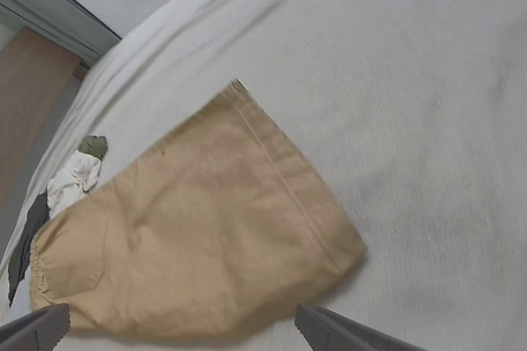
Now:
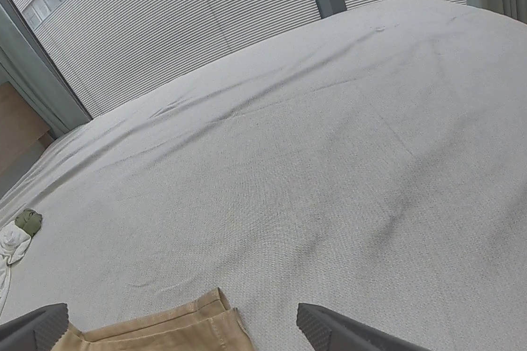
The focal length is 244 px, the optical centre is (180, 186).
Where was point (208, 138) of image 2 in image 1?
[276, 16]
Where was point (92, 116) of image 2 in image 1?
[120, 35]
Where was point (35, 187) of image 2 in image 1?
[86, 115]
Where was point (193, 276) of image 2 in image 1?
[311, 148]
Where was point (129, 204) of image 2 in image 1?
[205, 97]
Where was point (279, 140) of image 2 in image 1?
[362, 7]
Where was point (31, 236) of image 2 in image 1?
[100, 158]
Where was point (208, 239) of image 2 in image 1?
[317, 109]
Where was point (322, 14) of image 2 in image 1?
out of view
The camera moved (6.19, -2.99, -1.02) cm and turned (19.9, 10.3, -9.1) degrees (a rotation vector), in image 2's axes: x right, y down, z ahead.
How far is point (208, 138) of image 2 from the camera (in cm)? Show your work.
In image 1: (276, 16)
Lens distortion: too large to triangulate
Depth ≈ 40.3 cm
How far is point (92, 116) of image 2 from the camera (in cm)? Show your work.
In image 1: (120, 35)
Lens distortion: too large to triangulate
Depth ≈ 135.6 cm
